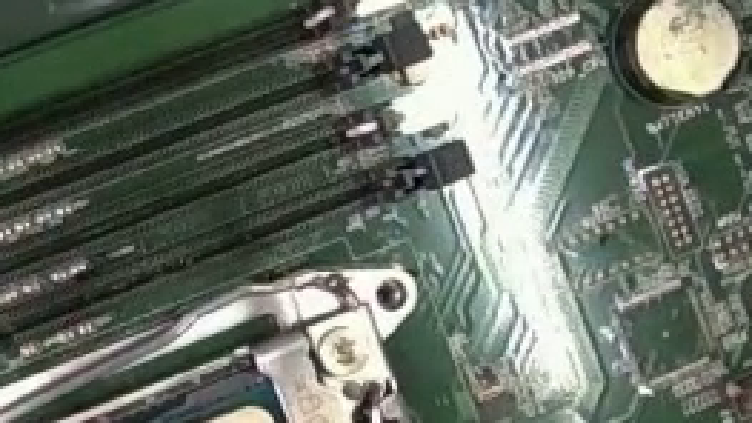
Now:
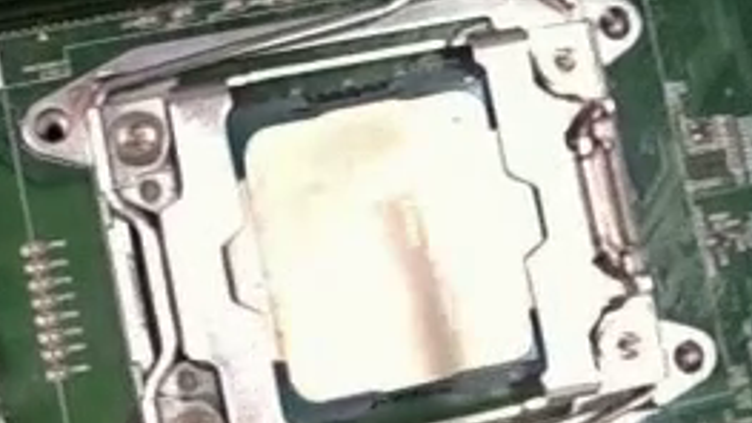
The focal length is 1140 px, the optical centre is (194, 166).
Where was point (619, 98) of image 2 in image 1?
[402, 369]
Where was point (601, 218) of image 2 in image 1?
out of view
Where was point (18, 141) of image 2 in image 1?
out of view
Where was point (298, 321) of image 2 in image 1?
out of view
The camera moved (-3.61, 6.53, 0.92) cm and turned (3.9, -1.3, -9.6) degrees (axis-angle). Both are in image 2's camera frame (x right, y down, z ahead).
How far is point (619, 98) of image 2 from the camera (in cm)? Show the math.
Match in image 1: (402, 369)
Lens distortion: small
Corrected for the turn = (402, 369) rotated by (-3.9, 1.3, 9.6) degrees = (388, 486)
Disparity in y = 486 - 98 = 388 px
Pixels from centre = 486 - 166 = 320 px
Depth = (focal length × move down - pixels from centre × move ahead) / disparity = (1140 × 6.53 - 320 × 0.92) / 388 = (7444.2 - 294.4) / 388 = 7149.8 / 388 = 18.4 cm
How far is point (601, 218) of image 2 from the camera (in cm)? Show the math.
Match in image 1: out of view, so can't triangulate
Estimated depth ≈ 18.0 cm
